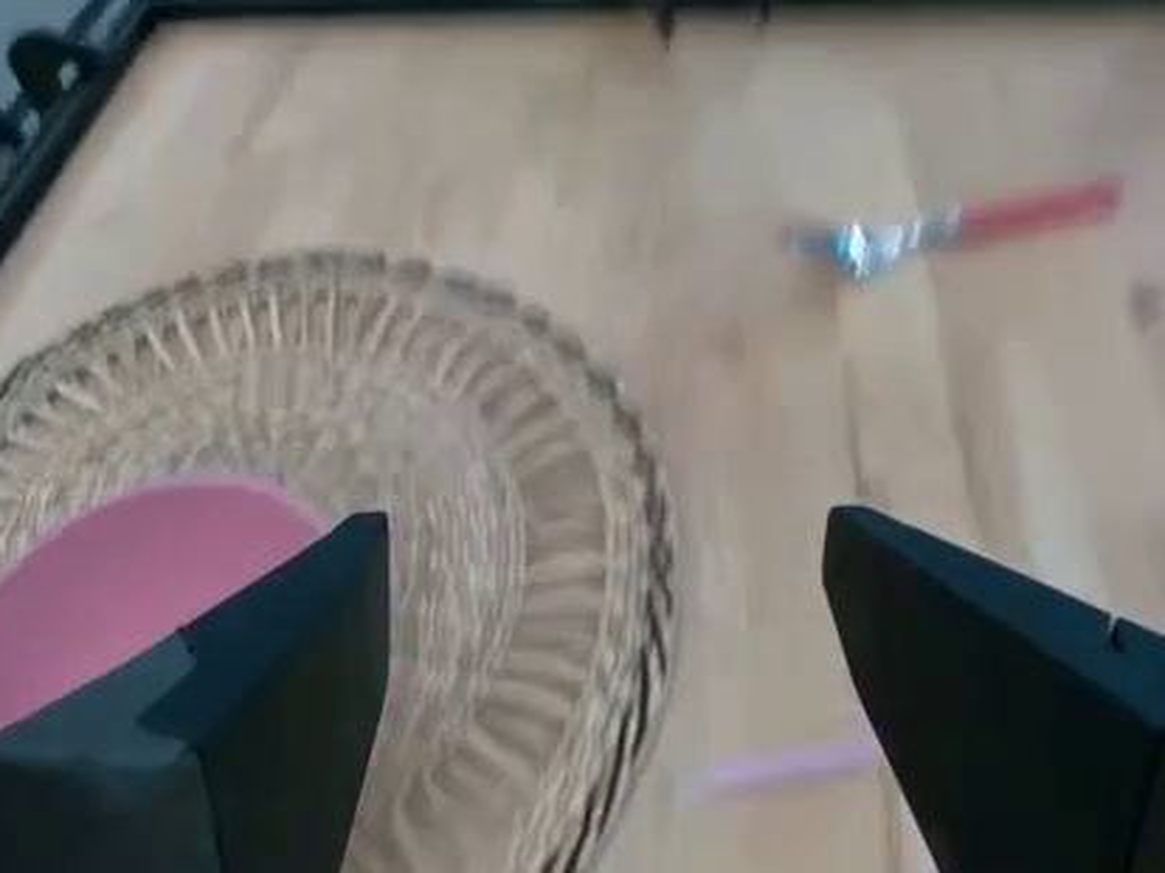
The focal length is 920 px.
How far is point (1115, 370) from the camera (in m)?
0.424
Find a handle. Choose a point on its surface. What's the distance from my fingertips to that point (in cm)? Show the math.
Where the fingertips would meet: pixel (605, 539), depth ≈ 11.0 cm
Handle: pixel (1065, 206), depth ≈ 49.1 cm
Ahead = object depth - fingertip depth = 49.1 - 11.0 = 38.1 cm
Right of the fingertips ≈ 28.5 cm
Down from the fingertips ≈ -11.3 cm
Total distance = √(ahead² + right² + down²) = √(38.1² + 28.5² + (-11.3)²) = 48.9 cm
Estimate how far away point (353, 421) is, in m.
0.445
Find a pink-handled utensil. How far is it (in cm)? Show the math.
Location: (865, 249)
Edge pixels: (808, 258), (1116, 207)
Apparent size = √((1116 - 808)² + (258 - 207)²) = 312 px
Physical size ≈ 16.9 cm
Depth = focal length × physical size / apparent size = 920 × 16.9 / 312 = 49.8 cm
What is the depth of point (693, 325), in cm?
46.7
